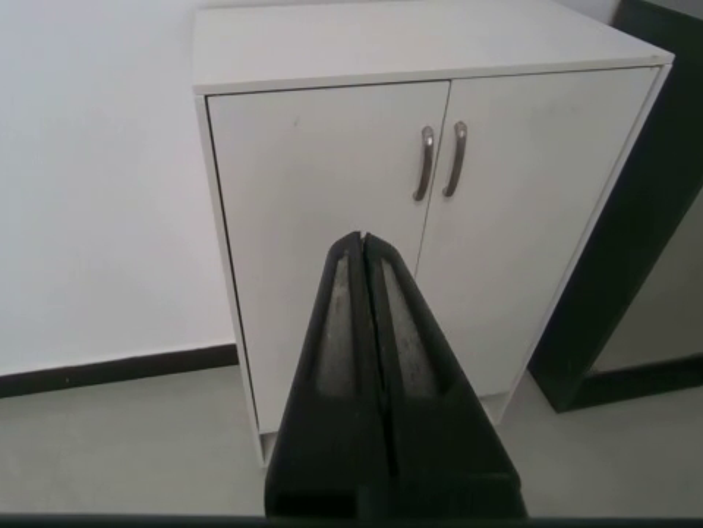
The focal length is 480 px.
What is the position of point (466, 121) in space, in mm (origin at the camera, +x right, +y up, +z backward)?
(139, 174, -592)

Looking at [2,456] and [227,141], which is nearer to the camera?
[227,141]

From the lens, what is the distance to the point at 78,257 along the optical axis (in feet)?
3.083

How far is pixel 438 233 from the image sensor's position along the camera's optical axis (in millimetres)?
703

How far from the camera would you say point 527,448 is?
115.9 cm

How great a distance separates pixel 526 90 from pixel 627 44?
0.571ft

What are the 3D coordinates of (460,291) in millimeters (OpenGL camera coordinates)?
(179, -45, -804)

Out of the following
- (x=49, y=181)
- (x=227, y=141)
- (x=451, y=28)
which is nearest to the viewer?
(x=227, y=141)

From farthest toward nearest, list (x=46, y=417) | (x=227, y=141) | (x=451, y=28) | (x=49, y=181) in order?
(x=46, y=417) > (x=49, y=181) > (x=451, y=28) > (x=227, y=141)

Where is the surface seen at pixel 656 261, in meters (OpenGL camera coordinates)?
(0.553, 0.004, -0.893)

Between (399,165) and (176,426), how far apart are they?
881 mm

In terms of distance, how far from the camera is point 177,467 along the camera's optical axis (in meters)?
1.060

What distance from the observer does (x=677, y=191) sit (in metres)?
0.825

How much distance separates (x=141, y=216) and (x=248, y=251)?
42.0 cm

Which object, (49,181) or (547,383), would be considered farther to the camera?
(547,383)

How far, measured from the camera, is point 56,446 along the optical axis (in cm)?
106.8

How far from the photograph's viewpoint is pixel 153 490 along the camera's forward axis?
1.021 metres

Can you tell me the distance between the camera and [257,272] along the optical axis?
0.641m

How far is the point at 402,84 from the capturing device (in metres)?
0.527

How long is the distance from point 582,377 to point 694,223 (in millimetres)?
435

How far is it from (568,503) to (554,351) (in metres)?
0.343

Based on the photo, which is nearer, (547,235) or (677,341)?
(547,235)

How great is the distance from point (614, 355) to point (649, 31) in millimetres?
656
